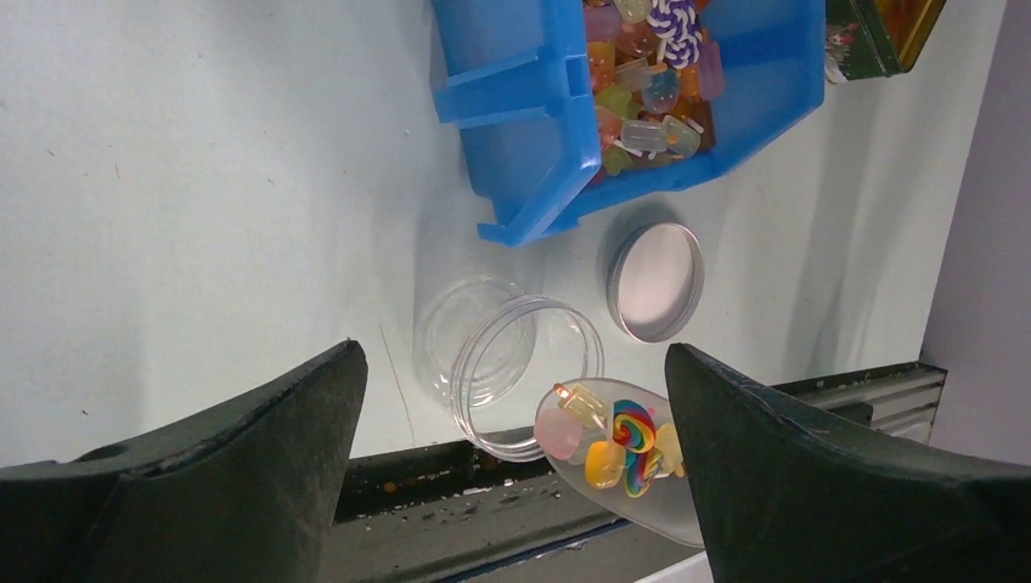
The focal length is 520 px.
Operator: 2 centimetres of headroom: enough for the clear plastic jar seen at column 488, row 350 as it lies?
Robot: No.
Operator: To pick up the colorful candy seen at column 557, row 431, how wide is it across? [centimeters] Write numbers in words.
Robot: Two centimetres.
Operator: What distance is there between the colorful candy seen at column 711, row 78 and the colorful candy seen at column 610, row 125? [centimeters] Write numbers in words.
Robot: Seven centimetres.
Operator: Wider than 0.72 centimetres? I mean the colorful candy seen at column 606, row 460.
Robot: Yes.
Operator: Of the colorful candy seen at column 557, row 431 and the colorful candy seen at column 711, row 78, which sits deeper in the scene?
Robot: The colorful candy seen at column 711, row 78.
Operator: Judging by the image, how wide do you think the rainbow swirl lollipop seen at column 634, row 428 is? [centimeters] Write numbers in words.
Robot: Two centimetres.
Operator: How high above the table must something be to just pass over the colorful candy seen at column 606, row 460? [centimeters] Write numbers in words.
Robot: Ten centimetres.
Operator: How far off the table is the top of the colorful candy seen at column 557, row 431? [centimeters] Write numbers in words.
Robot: Nine centimetres.
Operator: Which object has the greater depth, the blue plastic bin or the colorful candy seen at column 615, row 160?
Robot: The colorful candy.
